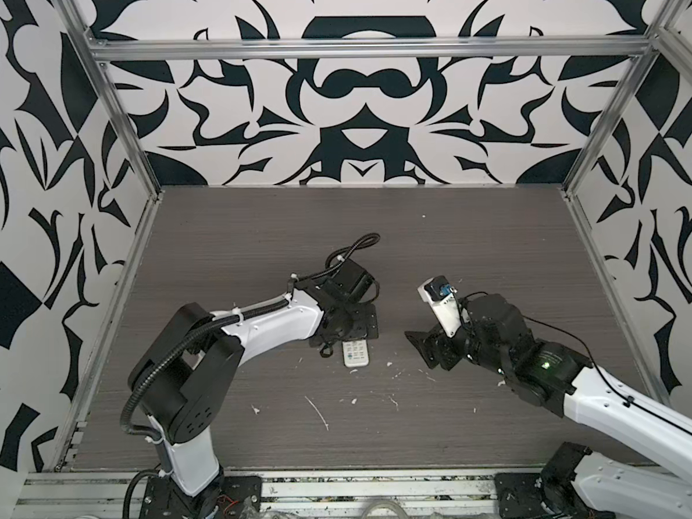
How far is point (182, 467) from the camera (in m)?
0.577
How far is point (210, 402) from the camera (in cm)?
49.0
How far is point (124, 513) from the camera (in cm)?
70.3
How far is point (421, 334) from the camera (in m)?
0.715
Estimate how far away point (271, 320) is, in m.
0.564
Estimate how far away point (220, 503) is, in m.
0.743
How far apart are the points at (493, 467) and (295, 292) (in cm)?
49.9
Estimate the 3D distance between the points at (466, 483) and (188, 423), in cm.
54.2
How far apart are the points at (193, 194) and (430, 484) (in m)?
0.918
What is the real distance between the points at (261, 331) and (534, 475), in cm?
58.1
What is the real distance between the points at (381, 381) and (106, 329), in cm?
64.0
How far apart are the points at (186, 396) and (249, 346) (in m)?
0.091
